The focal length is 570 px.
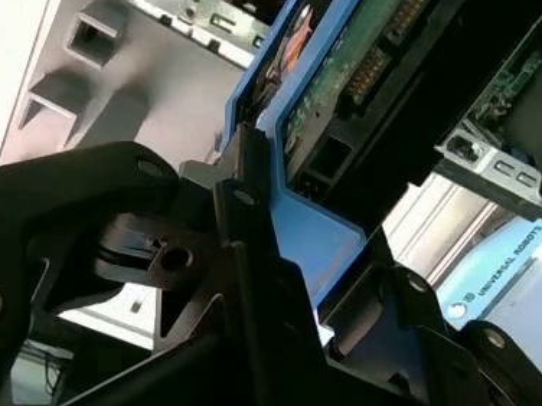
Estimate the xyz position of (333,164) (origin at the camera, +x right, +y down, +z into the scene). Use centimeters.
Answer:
(1.5, -0.9, 13.9)

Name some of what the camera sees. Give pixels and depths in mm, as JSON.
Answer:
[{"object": "green circuit board", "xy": [375, 32], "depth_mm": 130}]

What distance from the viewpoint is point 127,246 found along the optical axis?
0.357ft

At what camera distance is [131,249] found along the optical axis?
0.109m

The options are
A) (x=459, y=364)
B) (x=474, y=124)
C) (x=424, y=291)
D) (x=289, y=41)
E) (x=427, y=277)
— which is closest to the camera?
(x=459, y=364)

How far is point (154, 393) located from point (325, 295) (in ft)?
0.252

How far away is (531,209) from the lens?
0.339 m

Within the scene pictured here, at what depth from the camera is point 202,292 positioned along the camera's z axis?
101 millimetres

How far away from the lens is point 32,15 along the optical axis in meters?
0.423

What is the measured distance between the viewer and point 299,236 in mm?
136

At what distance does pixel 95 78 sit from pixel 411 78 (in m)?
0.360

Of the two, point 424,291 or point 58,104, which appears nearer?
point 424,291

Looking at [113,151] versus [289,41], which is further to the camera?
[289,41]

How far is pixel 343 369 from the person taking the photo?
0.093 metres

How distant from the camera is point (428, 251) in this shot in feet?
1.740

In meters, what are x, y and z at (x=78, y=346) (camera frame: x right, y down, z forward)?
(-0.462, 0.344, 1.344)

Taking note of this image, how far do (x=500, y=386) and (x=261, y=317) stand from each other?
0.189 ft

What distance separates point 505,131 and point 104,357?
3.729 ft
